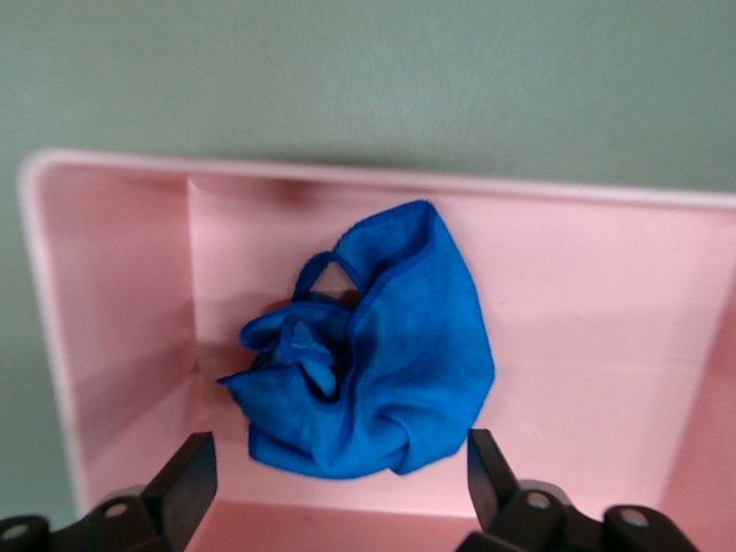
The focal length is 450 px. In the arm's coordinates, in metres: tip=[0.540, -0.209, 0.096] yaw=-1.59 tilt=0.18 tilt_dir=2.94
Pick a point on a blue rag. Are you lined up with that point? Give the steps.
Blue rag: pixel (374, 385)
Where the gripper would land: (352, 358)
Gap right in the image ≈ 0.011 m
Gap up in the image ≈ -0.014 m
Image right, in the arm's axes = (cos(yaw), sin(yaw)) = (cos(-1.59), sin(-1.59)) = (-0.019, -1.000)
Image up, in the arm's axes = (-sin(yaw), cos(yaw)) = (1.000, -0.019)
Move = gap right × image right + gap up × image up = 0.011 × (-0.019, -1.000) + (-0.014) × (1.000, -0.019) = (-0.014, -0.011) m
Target = tip + move = (0.540, -0.209) + (-0.014, -0.011) = (0.526, -0.220) m
Distance to move = √((-0.014)² + (-0.011)²) = 0.018 m
Lined up (within 0.02 m)? 0.018 < 0.02, so yes
